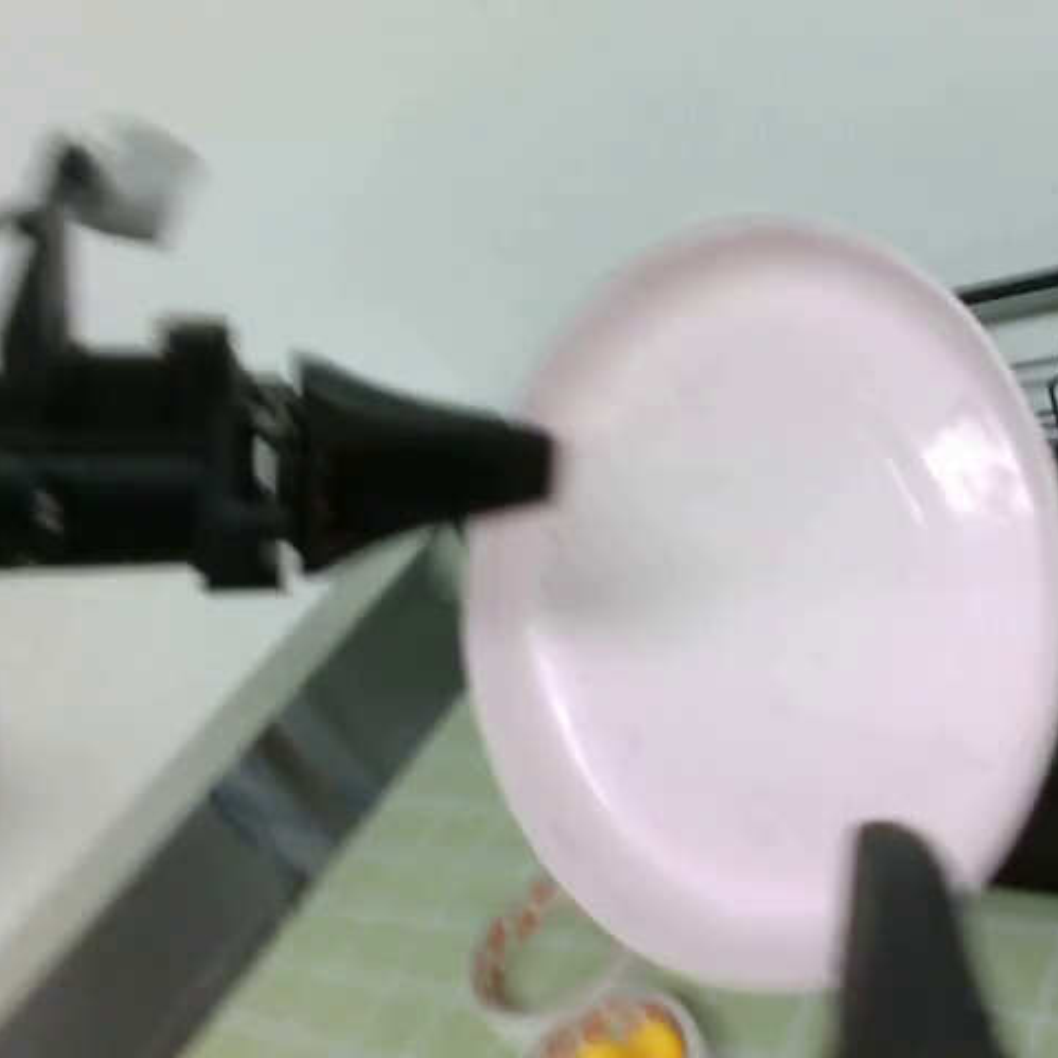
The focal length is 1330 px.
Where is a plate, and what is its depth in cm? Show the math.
Position in the image: (779, 627)
Edge pixels: (637, 951), (913, 268)
Span in pixels = √((913 - 637)² + (951 - 268)²) = 737 px
Real span ≈ 19.1 cm
Depth = focal length · real span / span in pixels = 1330 · 19.1 / 737 = 34.5 cm
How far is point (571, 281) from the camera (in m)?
0.885
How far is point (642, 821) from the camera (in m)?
0.384
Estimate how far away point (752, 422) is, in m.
0.360
